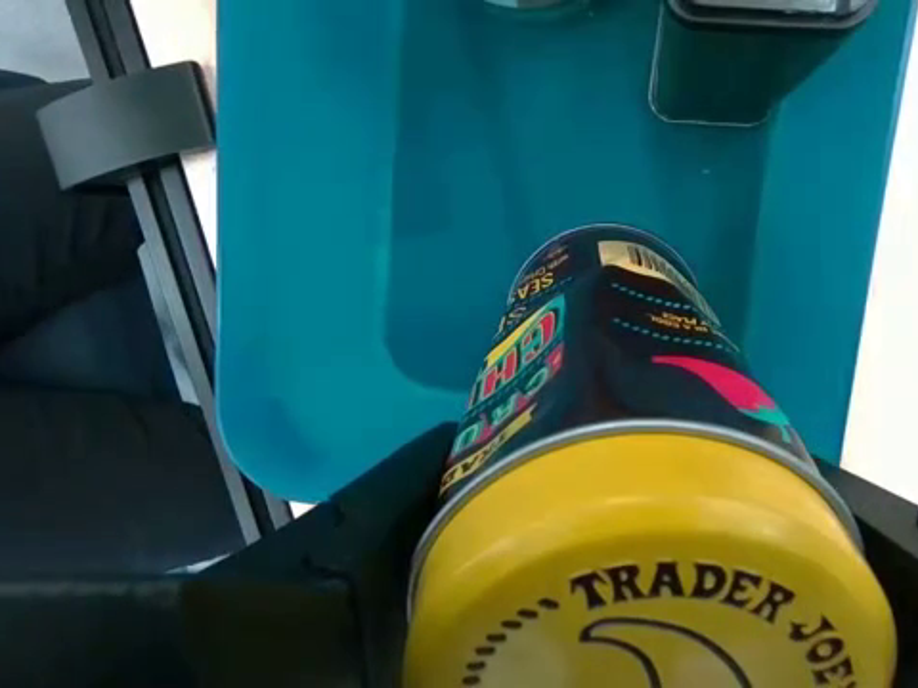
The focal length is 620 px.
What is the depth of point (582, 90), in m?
0.170
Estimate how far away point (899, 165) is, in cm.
16.3
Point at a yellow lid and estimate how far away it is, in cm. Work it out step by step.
Position in the image: (649, 564)
Edge pixels: (425, 559), (861, 559)
Size in the image = 861 - 425 = 436 px
True size ~ 4.2 cm
Depth = focal length * true size / size in the image = 620 * 4.2 / 436 = 6.0 cm
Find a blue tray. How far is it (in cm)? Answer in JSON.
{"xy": [440, 130], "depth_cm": 17.8}
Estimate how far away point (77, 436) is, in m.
0.463
